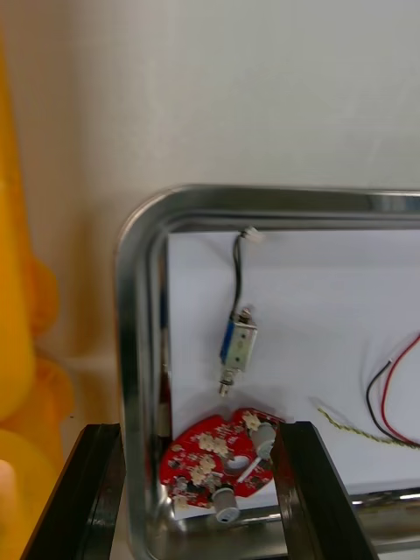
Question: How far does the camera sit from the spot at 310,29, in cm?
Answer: Roughly 16.7 centimeters.

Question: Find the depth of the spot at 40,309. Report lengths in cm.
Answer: Roughly 18.2 centimeters.

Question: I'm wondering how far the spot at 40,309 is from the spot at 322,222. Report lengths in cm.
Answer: Roughly 16.0 centimeters.

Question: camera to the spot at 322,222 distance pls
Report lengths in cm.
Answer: Roughly 19.0 centimeters.

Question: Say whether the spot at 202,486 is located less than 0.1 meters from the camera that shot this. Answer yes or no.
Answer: No.

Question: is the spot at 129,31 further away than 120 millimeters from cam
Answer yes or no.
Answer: Yes.

